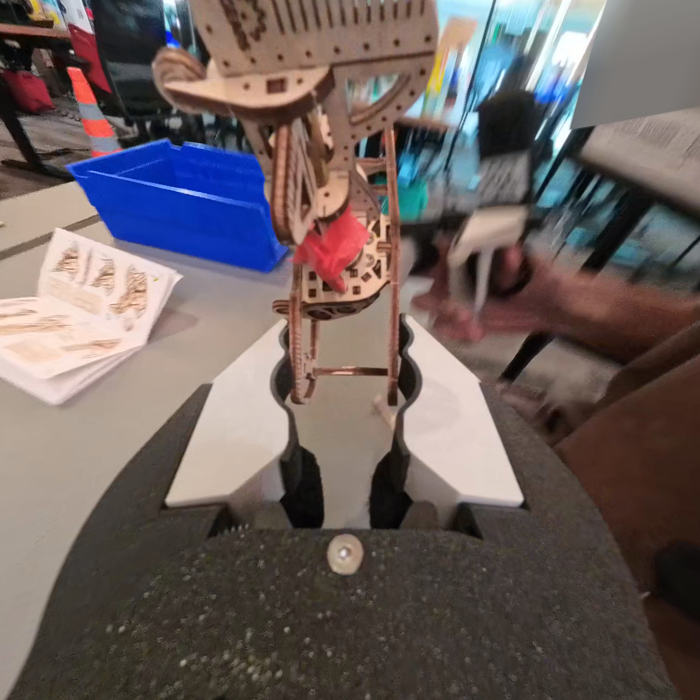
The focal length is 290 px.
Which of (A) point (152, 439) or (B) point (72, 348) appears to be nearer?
(A) point (152, 439)

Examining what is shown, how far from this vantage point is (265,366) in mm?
100

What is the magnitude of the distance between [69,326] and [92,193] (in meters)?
0.23

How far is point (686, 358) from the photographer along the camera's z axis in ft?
0.76

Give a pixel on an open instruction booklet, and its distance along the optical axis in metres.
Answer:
(87, 314), 0.338 metres

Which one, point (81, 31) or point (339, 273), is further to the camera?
point (81, 31)

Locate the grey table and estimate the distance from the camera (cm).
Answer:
[56,454], 23.5 cm

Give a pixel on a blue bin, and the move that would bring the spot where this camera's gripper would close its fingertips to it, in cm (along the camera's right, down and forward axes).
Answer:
(178, 200), offset (-22.9, -18.5, 23.9)

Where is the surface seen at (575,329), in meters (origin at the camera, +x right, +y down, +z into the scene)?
(0.224, -0.021, 0.291)

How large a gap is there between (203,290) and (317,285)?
34.9 centimetres

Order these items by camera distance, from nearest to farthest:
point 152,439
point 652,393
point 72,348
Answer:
point 152,439 → point 652,393 → point 72,348

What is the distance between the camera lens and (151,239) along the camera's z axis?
45.6cm

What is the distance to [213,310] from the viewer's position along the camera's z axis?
0.38 m

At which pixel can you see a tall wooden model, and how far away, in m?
[303, 75], 0.069 m

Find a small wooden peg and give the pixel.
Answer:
(382, 411)

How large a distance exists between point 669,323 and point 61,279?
64.5 cm

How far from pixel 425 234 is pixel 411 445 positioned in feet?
0.71

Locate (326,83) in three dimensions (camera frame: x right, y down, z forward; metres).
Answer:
(-0.006, -0.064, 0.071)

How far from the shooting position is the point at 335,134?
8.7 centimetres

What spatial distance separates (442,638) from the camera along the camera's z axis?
0.04 meters

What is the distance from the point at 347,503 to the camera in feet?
0.78

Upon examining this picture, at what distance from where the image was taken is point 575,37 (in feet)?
9.81
